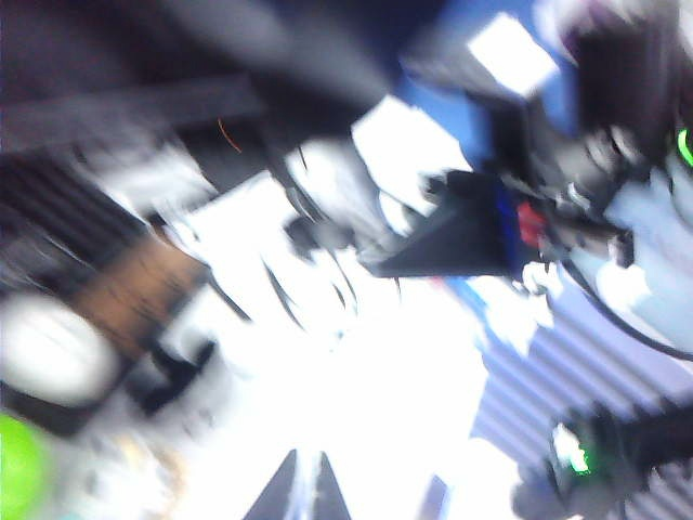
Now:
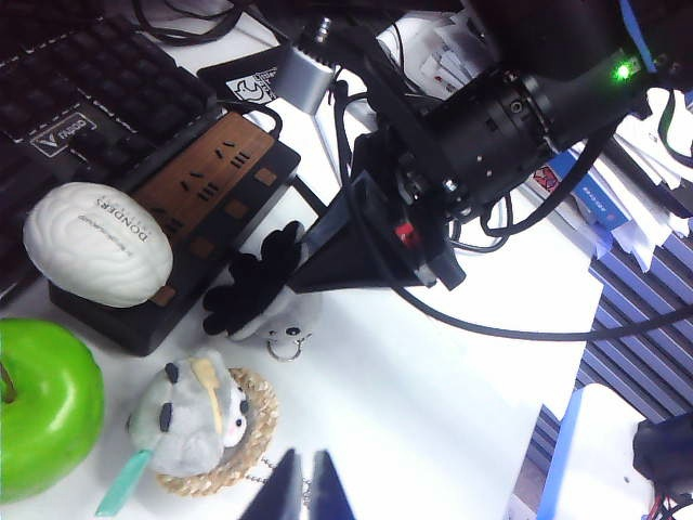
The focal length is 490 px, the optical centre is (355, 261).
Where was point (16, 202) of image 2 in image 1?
out of view
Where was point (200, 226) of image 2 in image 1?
[139, 334]
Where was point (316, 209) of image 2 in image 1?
[239, 314]
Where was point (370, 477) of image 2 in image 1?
out of view
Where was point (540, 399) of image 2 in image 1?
[434, 467]
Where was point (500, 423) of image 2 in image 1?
[399, 489]
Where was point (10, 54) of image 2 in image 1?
out of view
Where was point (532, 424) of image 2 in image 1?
[426, 488]
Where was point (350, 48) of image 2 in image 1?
moved
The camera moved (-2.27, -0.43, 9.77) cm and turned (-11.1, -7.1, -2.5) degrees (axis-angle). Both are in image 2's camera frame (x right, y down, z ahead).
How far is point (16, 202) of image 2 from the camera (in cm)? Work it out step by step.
Same point in image 1: out of view, so can't triangulate
Depth ~ 28.1 cm
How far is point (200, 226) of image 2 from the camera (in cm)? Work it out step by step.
Same point in image 1: (139, 334)
Lens distortion: small
Corrected for the turn = (139, 334) rotated by (11.1, 7.1, 2.5) degrees = (209, 230)
Parallax in x = 209 - 200 = 9 px, too small to triangulate
Depth ~ 33.1 cm
